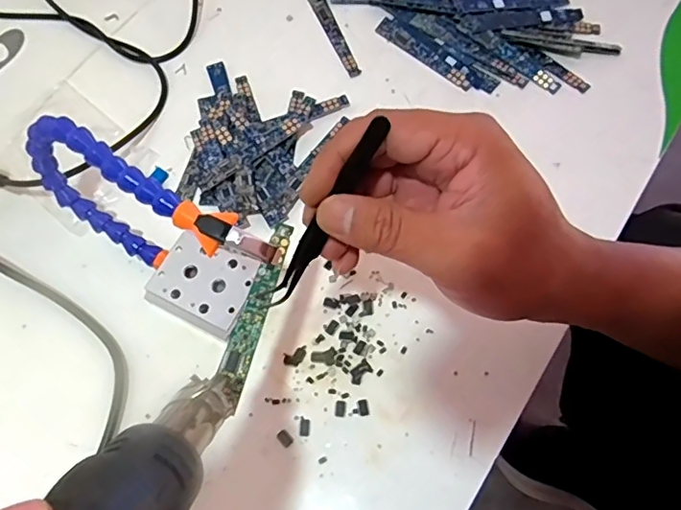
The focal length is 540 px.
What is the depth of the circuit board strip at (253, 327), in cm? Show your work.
Opposite edges: (292, 226), (230, 413)
Physical size ≈ 10.1 cm
Size in the image = √((292 - 230)² + (413 - 226)²) = 197 px
Depth = focal length × physical size / size in the image = 540 × 10.1 / 197 = 27.7 cm
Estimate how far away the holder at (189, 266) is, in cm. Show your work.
Opposite edges: (31, 124), (274, 261)
Physical size ≈ 17.6 cm
Size in the image = √((274 - 31)² + (261 - 124)²) = 279 px
Depth = focal length × physical size / size in the image = 540 × 17.6 / 279 = 34.1 cm
